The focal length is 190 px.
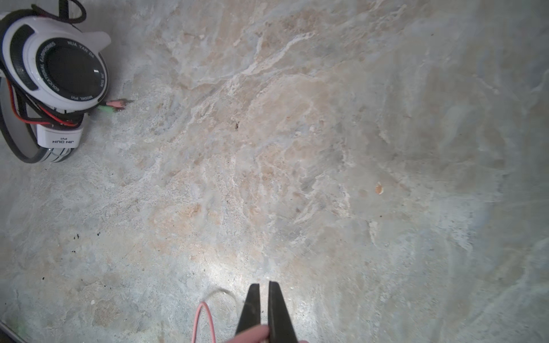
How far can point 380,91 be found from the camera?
201 millimetres

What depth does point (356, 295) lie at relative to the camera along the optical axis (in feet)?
0.673

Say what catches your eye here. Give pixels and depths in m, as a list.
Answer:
- small orange fleck (379,189): 0.200 m

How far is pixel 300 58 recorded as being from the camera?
0.736ft

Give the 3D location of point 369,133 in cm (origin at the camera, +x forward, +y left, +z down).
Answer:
(20.4, -11.1, -5.0)

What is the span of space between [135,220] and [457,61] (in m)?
0.420

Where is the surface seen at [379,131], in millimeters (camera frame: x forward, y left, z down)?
(201, -120, -52)

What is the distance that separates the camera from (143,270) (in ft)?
0.924

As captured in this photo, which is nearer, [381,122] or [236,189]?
[381,122]

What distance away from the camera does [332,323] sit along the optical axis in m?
0.211

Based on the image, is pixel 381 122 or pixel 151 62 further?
pixel 151 62

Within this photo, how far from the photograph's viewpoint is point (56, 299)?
1.091ft

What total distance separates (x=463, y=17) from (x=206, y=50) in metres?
0.278

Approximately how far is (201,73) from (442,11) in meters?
0.268

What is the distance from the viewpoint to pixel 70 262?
1.063 ft

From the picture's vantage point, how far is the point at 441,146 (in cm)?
18.6

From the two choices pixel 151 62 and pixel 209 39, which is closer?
pixel 209 39

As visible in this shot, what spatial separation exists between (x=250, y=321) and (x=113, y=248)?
328 millimetres
